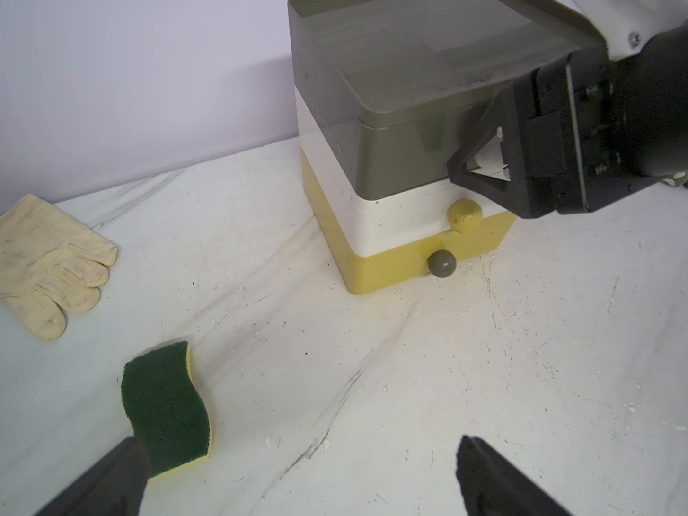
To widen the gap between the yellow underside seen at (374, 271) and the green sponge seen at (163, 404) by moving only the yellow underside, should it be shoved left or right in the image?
Right
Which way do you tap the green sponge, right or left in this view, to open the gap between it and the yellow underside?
Left
